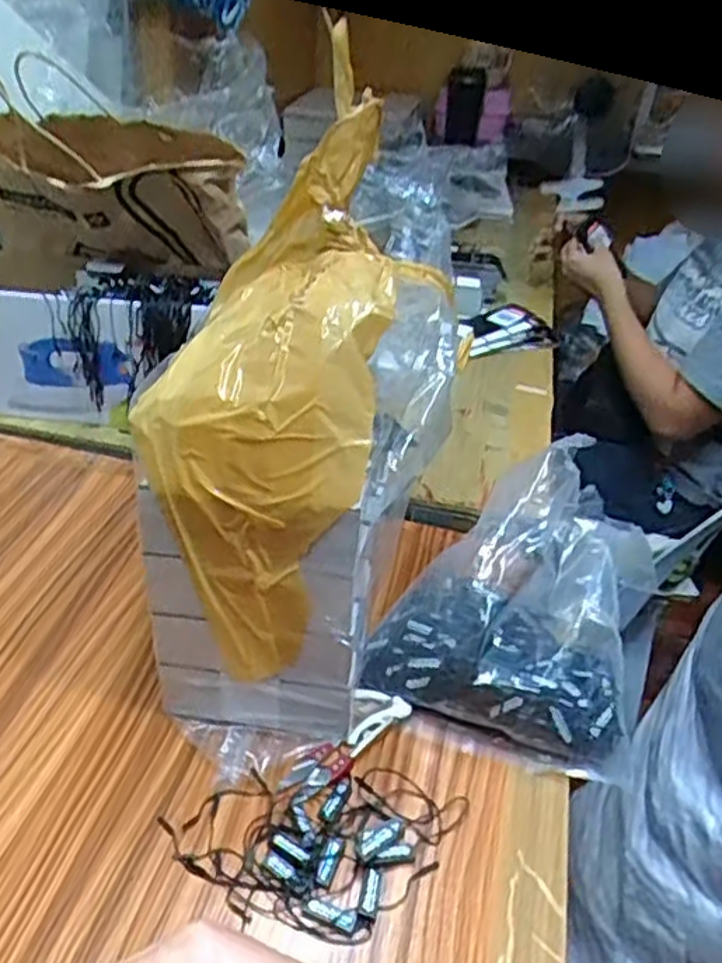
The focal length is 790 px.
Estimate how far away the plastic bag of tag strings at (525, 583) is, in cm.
53.3
